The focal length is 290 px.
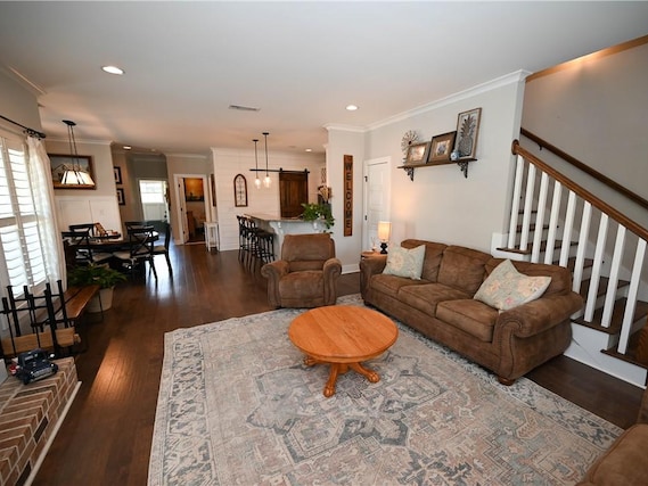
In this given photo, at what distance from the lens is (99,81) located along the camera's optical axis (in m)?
3.05

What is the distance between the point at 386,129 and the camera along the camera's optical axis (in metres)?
4.69

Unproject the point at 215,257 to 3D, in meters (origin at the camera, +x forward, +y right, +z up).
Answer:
(7.04, -2.53, -0.35)

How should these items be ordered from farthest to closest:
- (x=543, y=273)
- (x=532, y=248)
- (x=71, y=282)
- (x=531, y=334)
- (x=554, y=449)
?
(x=71, y=282) → (x=532, y=248) → (x=543, y=273) → (x=531, y=334) → (x=554, y=449)

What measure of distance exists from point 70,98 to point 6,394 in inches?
129

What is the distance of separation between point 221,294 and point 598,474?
426 cm

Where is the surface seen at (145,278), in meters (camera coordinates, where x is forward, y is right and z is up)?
(5.42, -3.20, -0.64)

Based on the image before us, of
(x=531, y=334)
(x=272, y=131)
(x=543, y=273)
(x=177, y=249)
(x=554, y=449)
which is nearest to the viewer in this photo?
(x=554, y=449)

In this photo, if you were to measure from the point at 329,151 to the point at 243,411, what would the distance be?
13.5 feet

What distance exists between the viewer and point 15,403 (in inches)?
73.3

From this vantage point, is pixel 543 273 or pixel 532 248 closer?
pixel 543 273

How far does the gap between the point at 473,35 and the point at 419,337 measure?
8.77 ft

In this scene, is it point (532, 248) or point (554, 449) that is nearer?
point (554, 449)

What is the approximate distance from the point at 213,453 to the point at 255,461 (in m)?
0.27

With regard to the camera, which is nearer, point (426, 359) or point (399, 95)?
point (426, 359)

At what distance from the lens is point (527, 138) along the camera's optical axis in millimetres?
3714

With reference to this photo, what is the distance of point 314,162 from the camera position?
8734mm

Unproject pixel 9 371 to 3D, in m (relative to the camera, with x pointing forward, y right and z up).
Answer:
(2.16, -2.20, -0.91)

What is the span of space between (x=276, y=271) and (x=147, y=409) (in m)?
1.88

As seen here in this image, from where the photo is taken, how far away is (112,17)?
6.40ft

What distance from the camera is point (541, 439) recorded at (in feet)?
5.60

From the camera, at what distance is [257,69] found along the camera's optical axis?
9.01 feet

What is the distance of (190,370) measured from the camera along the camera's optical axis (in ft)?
8.33
